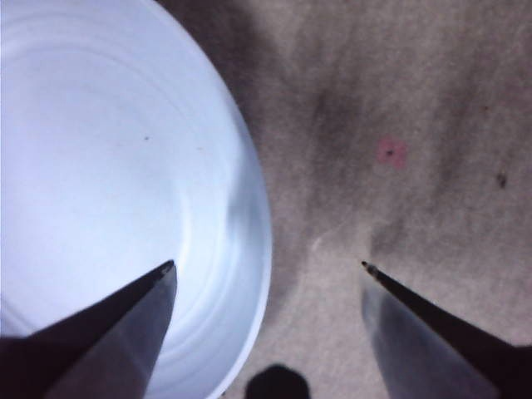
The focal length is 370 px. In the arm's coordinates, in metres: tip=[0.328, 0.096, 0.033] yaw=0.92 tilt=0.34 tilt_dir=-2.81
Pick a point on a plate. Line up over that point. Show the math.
Plate: at (131, 169)
Where the gripper would land: (272, 270)
Offset right in the picture ≈ -0.074 m
Offset up in the picture ≈ 0.030 m
Picture right, in the arm's axes = (cos(yaw), sin(yaw)) = (cos(0.92), sin(0.92)) = (0.606, 0.796)
Picture up, in the arm's axes = (-sin(yaw), cos(yaw)) = (-0.796, 0.606)
Move = offset right · picture right + offset up · picture up = -0.074 · (0.606, 0.796) + 0.030 · (-0.796, 0.606) = (-0.069, -0.041) m
Target = tip + move = (0.328, 0.096) + (-0.069, -0.041) = (0.259, 0.055) m
Length of the move = √((-0.069)² + (-0.041)²) = 0.080 m
Lined up before moving (within 0.02 m)? 0.080 ≥ 0.02, so no
